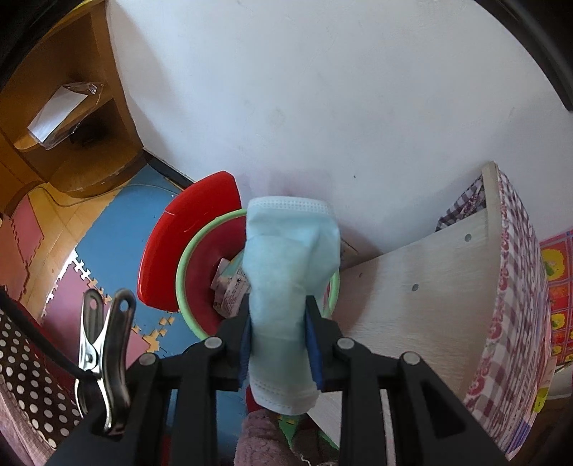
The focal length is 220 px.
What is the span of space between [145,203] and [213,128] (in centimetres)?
55.4

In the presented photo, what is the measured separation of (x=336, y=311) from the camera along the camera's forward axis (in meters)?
0.478

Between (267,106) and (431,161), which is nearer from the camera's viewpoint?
(431,161)

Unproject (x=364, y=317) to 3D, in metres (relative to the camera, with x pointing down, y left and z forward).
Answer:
(0.131, -0.157, 0.361)

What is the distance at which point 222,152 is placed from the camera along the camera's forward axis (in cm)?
49.5

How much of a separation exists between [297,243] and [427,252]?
0.289 metres

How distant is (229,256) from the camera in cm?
45.9

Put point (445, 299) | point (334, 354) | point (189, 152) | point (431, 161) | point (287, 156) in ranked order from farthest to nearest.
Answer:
point (189, 152), point (287, 156), point (431, 161), point (445, 299), point (334, 354)

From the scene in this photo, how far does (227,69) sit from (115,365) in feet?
1.320

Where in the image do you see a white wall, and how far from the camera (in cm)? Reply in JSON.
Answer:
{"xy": [322, 107], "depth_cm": 26.6}

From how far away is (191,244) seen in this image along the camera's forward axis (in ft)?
1.085

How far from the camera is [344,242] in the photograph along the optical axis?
53.4 centimetres

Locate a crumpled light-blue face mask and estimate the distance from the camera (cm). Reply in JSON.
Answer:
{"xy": [290, 257], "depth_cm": 11.1}

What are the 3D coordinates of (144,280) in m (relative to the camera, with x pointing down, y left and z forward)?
(0.056, 0.213, 0.302)

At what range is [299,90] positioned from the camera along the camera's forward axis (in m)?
0.259

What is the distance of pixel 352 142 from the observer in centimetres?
29.1

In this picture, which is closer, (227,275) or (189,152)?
(227,275)

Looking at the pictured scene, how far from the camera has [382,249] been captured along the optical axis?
46.6cm

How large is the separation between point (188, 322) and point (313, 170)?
0.336m
